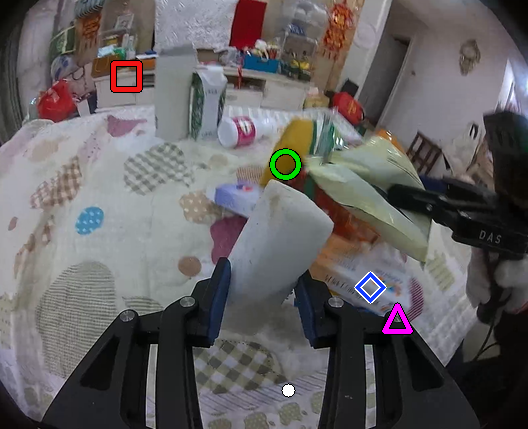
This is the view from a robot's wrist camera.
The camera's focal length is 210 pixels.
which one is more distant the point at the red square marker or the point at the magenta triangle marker The point at the red square marker
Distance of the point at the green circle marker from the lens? 18.9 cm
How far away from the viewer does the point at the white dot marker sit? 11.1 cm
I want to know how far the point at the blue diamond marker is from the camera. 13.2 cm
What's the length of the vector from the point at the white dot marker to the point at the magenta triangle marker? 10.6 cm
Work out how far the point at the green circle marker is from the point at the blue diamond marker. 13.0 cm
